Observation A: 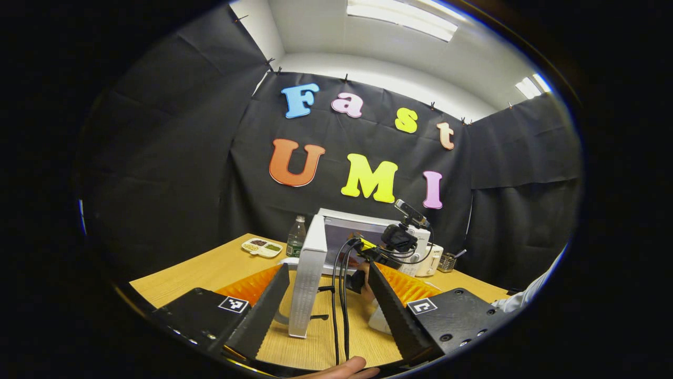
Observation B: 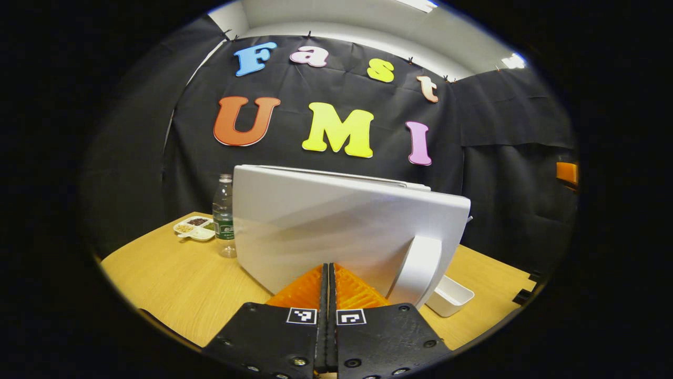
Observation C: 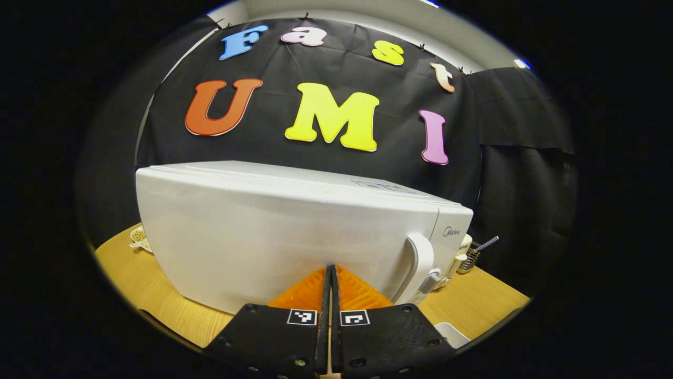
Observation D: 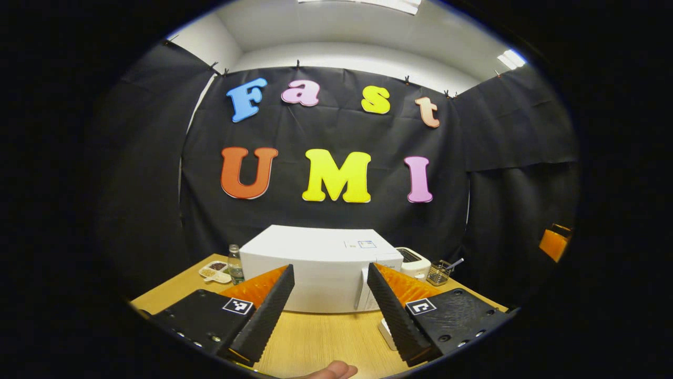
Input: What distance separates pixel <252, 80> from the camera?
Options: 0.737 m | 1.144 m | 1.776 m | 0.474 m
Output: 0.737 m
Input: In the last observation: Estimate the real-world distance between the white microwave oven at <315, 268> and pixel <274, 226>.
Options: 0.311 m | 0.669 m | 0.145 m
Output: 0.311 m
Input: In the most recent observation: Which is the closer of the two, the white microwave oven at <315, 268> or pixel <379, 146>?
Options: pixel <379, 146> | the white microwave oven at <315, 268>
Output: the white microwave oven at <315, 268>
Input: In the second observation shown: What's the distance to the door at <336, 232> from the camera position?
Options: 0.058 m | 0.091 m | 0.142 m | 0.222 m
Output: 0.142 m
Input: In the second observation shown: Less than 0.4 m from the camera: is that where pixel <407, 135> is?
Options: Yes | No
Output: No
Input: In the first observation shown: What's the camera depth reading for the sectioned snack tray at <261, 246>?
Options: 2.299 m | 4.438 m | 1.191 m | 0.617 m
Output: 0.617 m
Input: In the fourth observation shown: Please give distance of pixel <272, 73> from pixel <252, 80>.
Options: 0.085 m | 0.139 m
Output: 0.139 m
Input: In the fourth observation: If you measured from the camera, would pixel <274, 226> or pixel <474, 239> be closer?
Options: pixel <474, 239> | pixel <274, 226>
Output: pixel <274, 226>
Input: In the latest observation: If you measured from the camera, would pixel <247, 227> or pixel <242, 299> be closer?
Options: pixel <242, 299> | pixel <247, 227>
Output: pixel <242, 299>
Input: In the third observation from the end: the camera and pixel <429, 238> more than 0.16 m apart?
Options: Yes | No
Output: No
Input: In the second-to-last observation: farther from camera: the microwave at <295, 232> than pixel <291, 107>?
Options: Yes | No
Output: No
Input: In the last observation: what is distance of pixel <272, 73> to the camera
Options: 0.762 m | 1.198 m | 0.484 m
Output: 0.762 m
